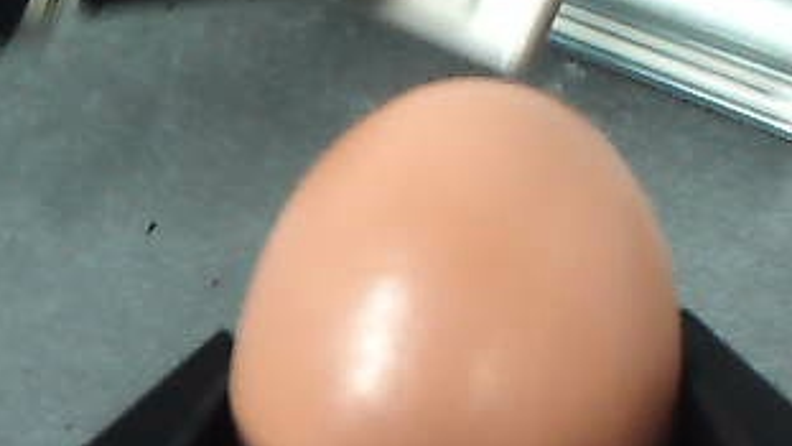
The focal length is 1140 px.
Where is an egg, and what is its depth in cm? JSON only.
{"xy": [459, 337], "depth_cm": 9.3}
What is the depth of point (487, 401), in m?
0.091
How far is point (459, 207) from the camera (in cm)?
9.9
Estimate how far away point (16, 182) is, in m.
0.509
